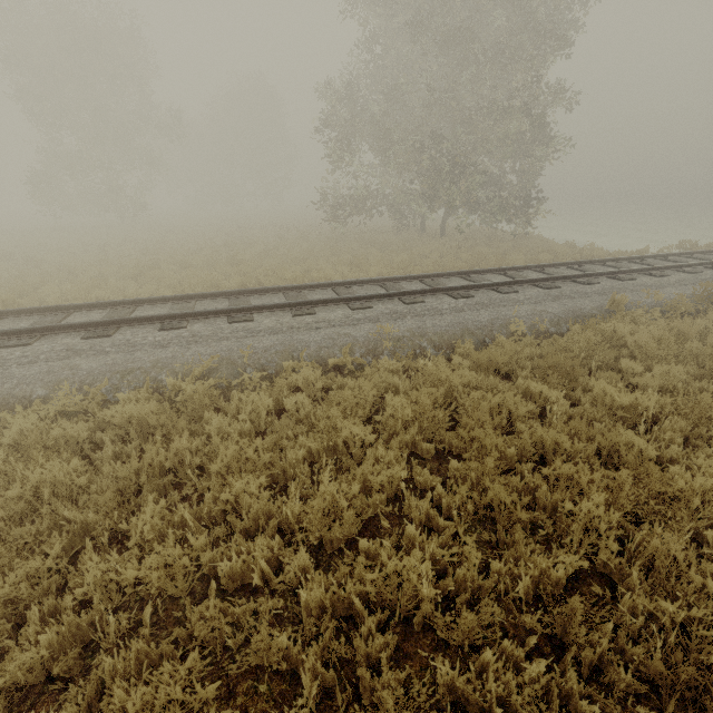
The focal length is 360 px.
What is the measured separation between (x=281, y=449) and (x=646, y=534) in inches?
169

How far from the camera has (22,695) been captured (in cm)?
265

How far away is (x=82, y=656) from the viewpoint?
280 centimetres

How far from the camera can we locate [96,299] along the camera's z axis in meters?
10.9

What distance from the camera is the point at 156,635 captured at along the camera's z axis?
9.83 feet

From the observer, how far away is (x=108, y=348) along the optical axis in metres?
6.87

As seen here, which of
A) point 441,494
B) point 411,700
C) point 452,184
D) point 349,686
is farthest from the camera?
point 452,184

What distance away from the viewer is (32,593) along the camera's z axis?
3.06 m

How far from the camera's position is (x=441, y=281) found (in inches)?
430

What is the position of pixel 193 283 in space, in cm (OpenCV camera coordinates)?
(-553, -247, 1209)

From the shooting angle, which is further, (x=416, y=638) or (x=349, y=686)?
(x=416, y=638)

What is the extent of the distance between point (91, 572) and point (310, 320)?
227 inches

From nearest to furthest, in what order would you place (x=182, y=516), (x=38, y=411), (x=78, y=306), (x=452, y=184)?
(x=182, y=516) → (x=38, y=411) → (x=78, y=306) → (x=452, y=184)

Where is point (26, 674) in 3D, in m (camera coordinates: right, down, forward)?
(-2.39, 2.30, 2.58)

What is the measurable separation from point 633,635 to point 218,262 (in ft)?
55.1

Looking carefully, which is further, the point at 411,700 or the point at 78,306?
the point at 78,306

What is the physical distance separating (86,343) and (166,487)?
4.32 metres

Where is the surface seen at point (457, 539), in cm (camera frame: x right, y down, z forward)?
(99, 181, 352)

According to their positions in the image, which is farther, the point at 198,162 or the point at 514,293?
the point at 198,162

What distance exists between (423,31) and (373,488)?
16556 millimetres

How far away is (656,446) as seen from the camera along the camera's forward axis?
15.6 feet

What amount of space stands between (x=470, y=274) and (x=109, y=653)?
1127 centimetres

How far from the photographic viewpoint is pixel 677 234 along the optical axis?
28.3 metres
